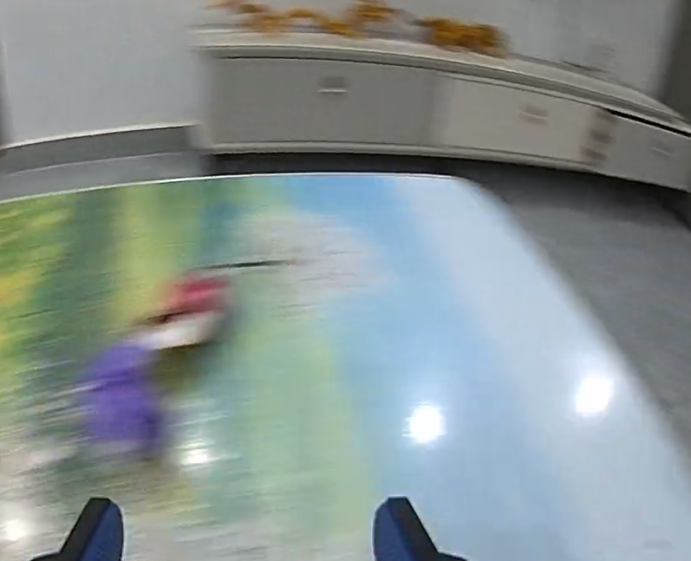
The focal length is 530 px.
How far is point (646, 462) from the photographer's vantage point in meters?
0.25

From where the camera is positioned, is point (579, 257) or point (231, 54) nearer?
point (231, 54)

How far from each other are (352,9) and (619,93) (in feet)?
3.18

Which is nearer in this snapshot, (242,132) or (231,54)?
(231,54)

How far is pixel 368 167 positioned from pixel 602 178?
110.0cm

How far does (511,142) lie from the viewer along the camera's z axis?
1.56 metres

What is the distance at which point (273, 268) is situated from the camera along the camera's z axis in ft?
1.10

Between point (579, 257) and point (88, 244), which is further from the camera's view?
point (579, 257)

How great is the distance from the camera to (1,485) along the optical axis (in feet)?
0.60

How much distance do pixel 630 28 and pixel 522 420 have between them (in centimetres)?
209.7

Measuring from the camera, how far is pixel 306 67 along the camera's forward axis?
1.26 metres

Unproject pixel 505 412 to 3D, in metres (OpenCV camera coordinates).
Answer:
(0.086, 0.065, 0.264)

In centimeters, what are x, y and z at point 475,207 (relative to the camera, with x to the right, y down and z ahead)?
(11.2, -6.4, 44.6)

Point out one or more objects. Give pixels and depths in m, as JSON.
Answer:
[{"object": "glossy landscape-print desk", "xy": [500, 338], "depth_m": 0.311}]

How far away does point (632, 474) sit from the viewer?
24.1 cm

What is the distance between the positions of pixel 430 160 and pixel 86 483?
1682 millimetres

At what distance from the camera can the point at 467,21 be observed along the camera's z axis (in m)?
1.57

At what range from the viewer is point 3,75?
4.123 ft
